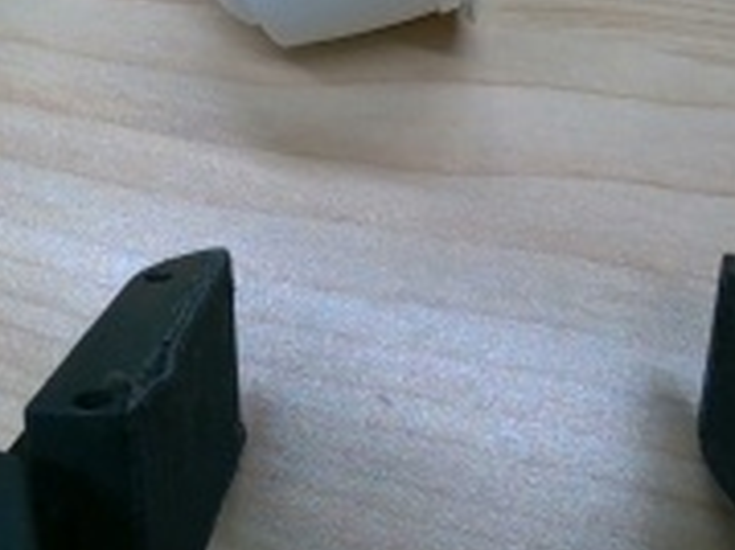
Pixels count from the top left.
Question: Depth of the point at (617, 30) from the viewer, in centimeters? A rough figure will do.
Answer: roughly 14 cm

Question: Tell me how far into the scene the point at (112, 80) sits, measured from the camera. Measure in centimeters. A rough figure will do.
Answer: roughly 14 cm

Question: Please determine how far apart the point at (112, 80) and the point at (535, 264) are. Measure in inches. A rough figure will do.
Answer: roughly 3 in

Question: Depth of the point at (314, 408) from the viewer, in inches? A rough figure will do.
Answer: roughly 4 in

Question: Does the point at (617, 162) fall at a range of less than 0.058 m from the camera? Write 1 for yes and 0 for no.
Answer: 0

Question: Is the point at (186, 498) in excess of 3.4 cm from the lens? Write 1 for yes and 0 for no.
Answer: 1

